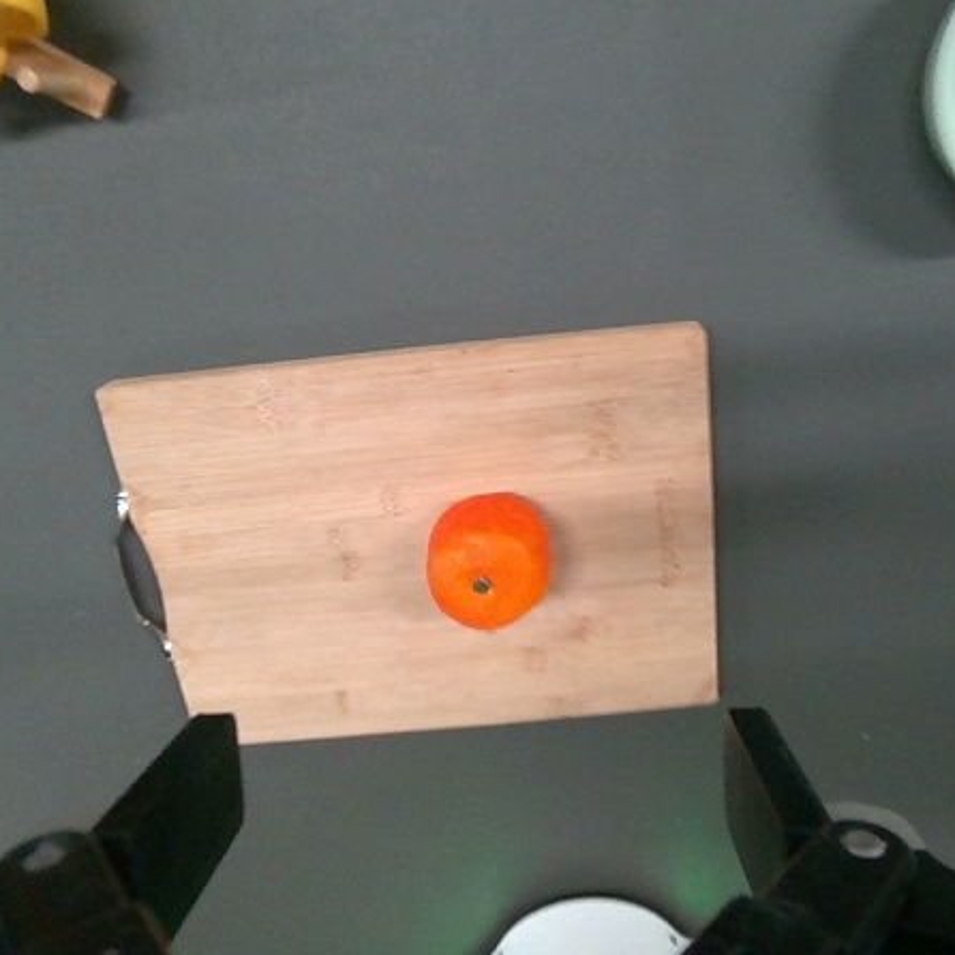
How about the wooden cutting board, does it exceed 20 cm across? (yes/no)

yes

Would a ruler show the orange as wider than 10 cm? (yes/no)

no

